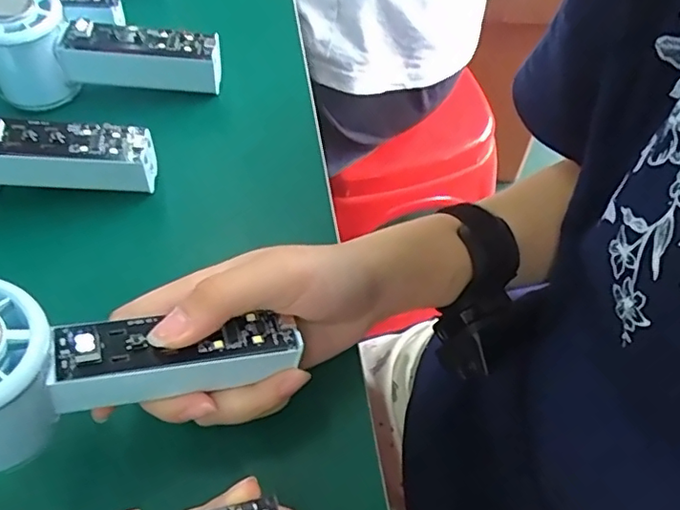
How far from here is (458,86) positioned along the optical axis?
713 mm

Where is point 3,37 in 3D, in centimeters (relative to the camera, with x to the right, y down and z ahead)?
(-19.6, -12.5, 33.6)

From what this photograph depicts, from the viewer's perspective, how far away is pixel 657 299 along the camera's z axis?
0.749 feet

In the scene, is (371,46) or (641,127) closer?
(641,127)

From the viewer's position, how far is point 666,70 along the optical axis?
24.5 cm

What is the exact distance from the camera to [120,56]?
0.367 m

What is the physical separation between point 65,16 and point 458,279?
290 millimetres

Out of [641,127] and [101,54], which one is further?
[101,54]

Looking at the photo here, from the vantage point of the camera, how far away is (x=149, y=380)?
0.715ft

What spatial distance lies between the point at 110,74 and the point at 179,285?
7.79 inches

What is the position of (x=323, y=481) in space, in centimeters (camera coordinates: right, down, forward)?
(-0.8, 10.9, 26.6)

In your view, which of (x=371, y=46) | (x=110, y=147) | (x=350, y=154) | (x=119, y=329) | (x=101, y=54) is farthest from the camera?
(x=350, y=154)

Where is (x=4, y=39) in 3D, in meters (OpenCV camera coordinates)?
(-0.195, -0.125, 0.336)

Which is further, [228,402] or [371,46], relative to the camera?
[371,46]

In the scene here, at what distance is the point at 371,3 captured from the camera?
0.545 meters

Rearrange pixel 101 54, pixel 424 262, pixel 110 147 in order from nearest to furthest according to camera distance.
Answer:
pixel 424 262, pixel 110 147, pixel 101 54

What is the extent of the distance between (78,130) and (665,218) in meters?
0.295

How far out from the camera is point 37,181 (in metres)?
0.334

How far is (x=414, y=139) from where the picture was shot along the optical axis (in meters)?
0.718

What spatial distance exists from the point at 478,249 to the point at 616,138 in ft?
0.274

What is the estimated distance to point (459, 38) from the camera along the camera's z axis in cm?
64.8

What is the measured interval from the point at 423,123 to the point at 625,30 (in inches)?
18.28

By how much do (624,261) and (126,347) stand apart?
20.8 centimetres
